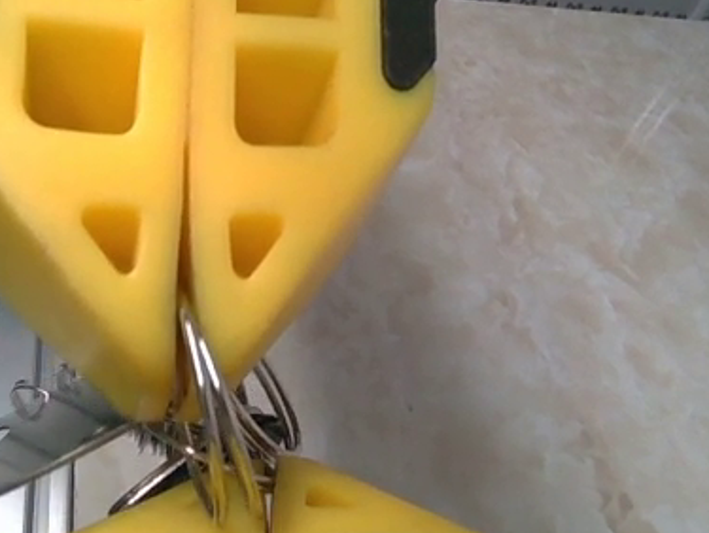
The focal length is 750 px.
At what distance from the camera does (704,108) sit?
0.71 metres

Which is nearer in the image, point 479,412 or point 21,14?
point 21,14

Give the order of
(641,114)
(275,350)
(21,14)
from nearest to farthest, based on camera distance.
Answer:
1. (21,14)
2. (275,350)
3. (641,114)

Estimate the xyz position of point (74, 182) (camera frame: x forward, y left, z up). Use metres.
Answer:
(0.061, 0.024, 0.007)

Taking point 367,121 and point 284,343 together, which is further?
point 284,343

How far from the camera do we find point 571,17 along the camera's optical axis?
766 mm

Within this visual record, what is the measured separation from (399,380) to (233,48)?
1.198 feet

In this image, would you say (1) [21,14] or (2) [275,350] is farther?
(2) [275,350]

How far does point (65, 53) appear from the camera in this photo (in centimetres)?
6.5

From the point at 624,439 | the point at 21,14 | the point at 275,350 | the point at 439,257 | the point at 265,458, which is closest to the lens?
the point at 21,14

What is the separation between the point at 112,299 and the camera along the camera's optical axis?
0.06m

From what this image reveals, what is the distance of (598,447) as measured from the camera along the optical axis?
431 mm

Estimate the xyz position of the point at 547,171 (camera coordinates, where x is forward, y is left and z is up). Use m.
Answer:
(0.584, -0.145, 0.074)

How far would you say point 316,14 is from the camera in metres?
0.08

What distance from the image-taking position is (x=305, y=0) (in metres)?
0.08

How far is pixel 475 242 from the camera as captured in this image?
51.0 cm

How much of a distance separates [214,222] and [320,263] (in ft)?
0.04

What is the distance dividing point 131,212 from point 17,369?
1.112 feet

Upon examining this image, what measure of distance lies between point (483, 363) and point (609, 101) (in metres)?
0.34

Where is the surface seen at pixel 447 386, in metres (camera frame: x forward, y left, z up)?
(0.428, -0.050, -0.066)

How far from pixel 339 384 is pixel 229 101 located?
351 mm

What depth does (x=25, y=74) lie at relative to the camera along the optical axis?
6.2cm
